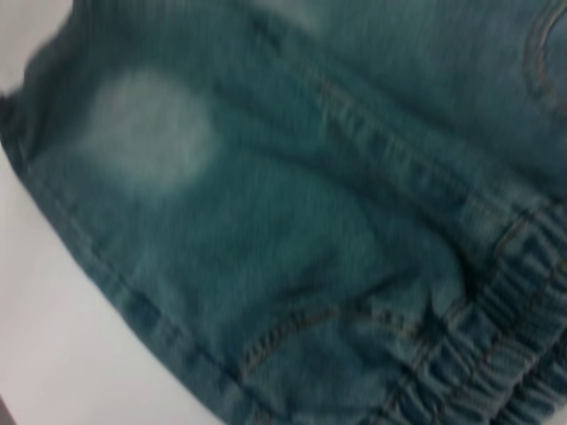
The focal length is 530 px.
What's the distance from my viewpoint to pixel column 507, row 221? (Unit: inches) Round it. Just the number. -> 10
Which is further off, pixel column 351, row 237 or pixel column 76, row 179? -> pixel column 76, row 179
Which has more distance from the camera: pixel column 32, row 171 or pixel column 104, row 367? -> pixel column 32, row 171
What is the Euclidean distance between pixel column 240, row 308 and pixel column 351, row 237? (Unit: inches) Round it. Just the number. -> 3
distance from pixel column 368, row 173 to pixel column 104, row 367? (Unit: inches) Round it. Just the number. -> 8
Give me the range from the camera to pixel column 240, row 308. (Unit: inches) Round it. Just the number. -> 13
Depth reading at pixel column 368, row 173? (Unit: inches) Round it. Just the number. -> 12
How far is pixel column 507, row 221 to pixel column 76, row 179? (Unit: inches) Round it. Just the number. -> 13
